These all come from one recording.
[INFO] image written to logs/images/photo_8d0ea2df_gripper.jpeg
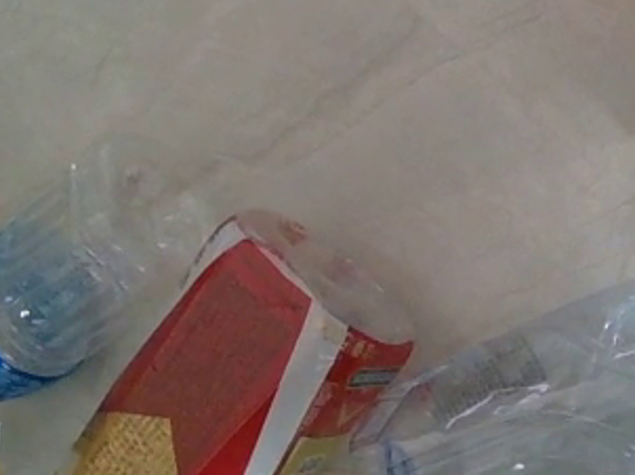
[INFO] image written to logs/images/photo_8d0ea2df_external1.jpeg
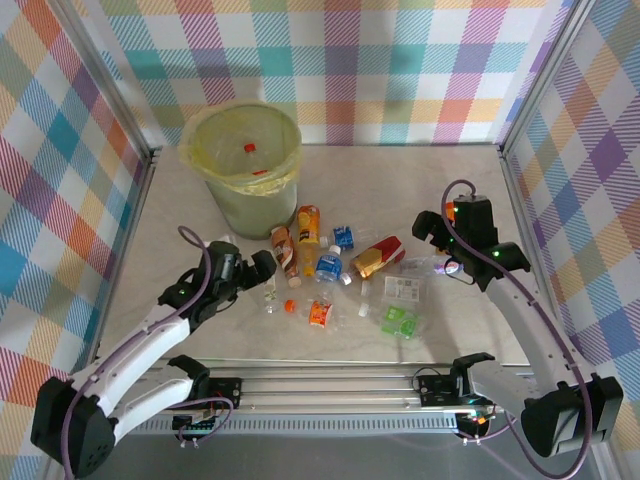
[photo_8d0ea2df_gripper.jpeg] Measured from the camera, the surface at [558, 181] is 11.1 inches away.
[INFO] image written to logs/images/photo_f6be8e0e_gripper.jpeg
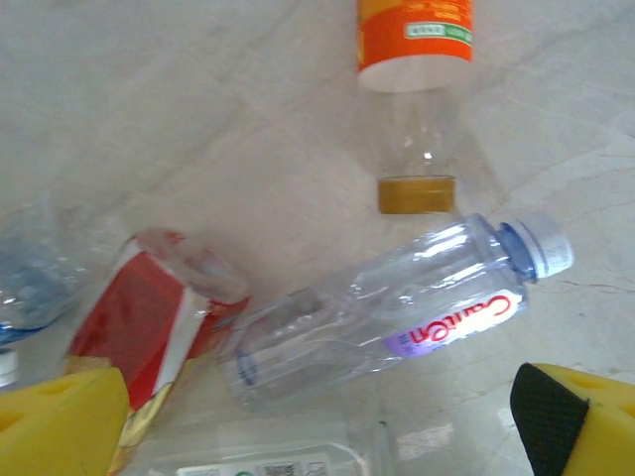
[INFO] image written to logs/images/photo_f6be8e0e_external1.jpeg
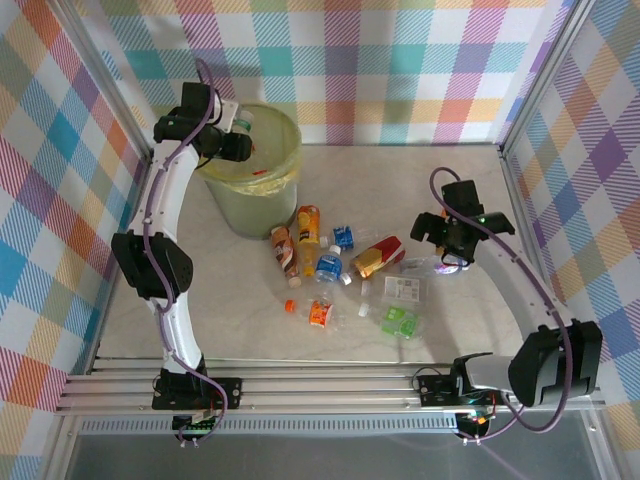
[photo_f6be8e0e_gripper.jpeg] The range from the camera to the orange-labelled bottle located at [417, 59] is 7.1 inches.
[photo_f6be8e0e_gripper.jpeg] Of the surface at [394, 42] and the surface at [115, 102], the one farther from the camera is the surface at [115, 102].
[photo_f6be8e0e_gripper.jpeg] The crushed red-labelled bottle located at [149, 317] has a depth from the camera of 7.6 inches.
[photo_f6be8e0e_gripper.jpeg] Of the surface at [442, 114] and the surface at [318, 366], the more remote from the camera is the surface at [442, 114].
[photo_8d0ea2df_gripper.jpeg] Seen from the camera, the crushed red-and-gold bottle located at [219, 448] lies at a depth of 10.0 inches.
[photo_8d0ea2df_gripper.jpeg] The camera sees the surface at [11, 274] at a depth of 11.7 inches.
